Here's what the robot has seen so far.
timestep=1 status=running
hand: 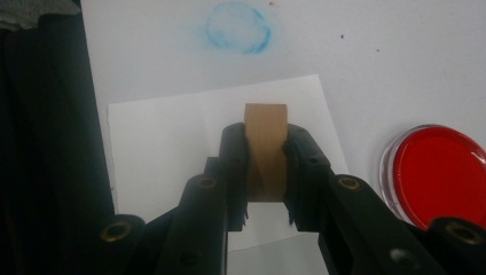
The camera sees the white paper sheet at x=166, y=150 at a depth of 157 mm.
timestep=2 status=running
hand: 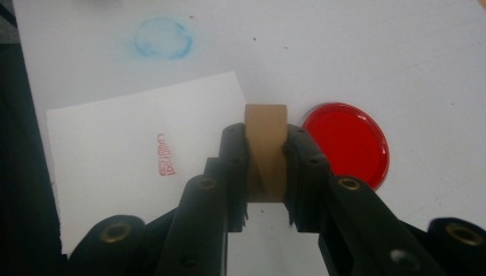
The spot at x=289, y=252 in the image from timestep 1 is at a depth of 151 mm.
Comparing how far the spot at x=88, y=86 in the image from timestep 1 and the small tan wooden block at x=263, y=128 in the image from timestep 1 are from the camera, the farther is the spot at x=88, y=86 in the image from timestep 1.
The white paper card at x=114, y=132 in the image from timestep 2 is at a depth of 183 mm.
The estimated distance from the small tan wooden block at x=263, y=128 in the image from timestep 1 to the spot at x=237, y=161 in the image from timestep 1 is 23 mm.
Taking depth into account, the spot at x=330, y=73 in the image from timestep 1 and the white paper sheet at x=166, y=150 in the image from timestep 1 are 130 mm apart.
